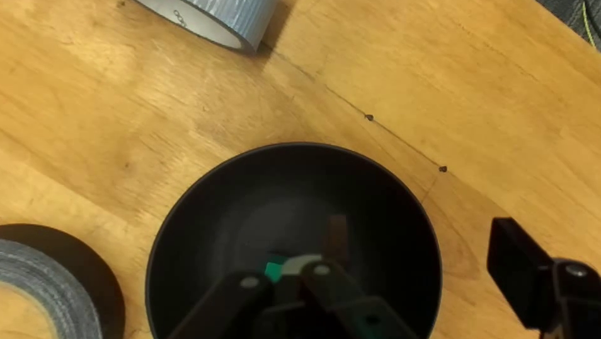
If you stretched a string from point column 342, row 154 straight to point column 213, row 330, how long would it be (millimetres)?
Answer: approx. 178 mm
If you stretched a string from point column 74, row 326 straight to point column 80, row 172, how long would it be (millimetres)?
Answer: approx. 100 mm
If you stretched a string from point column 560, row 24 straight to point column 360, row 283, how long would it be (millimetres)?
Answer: approx. 248 mm
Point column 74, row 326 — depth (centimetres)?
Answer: approx. 27.6 cm
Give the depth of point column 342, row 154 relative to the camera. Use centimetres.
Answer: approx. 26.6 cm
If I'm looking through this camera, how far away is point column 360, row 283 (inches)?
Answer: approx. 12.9 in
